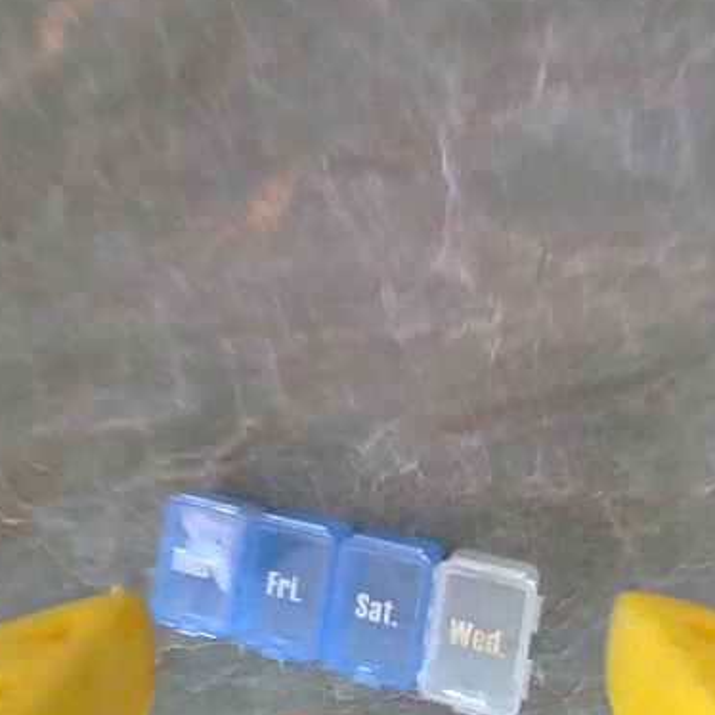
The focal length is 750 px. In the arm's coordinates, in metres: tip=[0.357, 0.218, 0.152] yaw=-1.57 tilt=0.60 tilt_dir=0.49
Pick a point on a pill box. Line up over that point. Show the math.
Pill box: at (346, 603)
Where the gripper would land: (515, 494)
Offset right in the image ≈ -0.044 m
Offset up in the image ≈ -0.030 m
Image right, in the arm's axes = (cos(yaw), sin(yaw)) = (cos(-1.57), sin(-1.57)) = (0.001, -1.000)
Image up, in the arm's axes = (-sin(yaw), cos(yaw)) = (1.000, 0.001)
Move = offset right × image right + offset up × image up = -0.044 × (0.001, -1.000) + (-0.030) × (1.000, 0.001) = (-0.030, 0.044) m
Target = tip + move = (0.357, 0.218) + (-0.030, 0.044) = (0.327, 0.262) m
Distance to move = √((-0.030)² + 0.044²) = 0.053 m
Lined up to begin with (within 0.02 m)? 0.053 ≥ 0.02, so no
